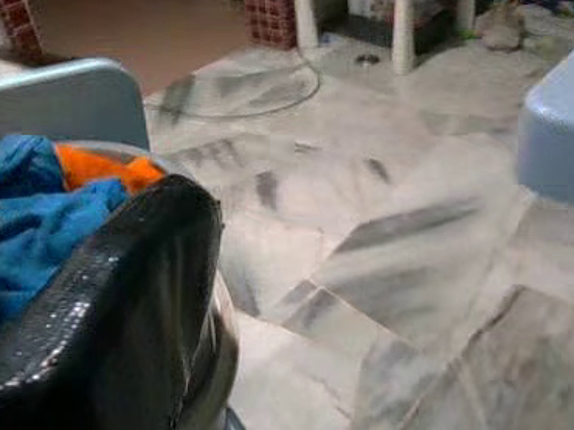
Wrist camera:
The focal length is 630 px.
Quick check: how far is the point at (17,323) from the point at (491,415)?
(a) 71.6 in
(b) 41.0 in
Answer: (b)
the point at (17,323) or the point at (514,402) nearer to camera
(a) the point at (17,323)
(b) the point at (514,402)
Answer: (a)
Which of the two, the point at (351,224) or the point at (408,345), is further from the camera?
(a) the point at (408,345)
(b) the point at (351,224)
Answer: (b)
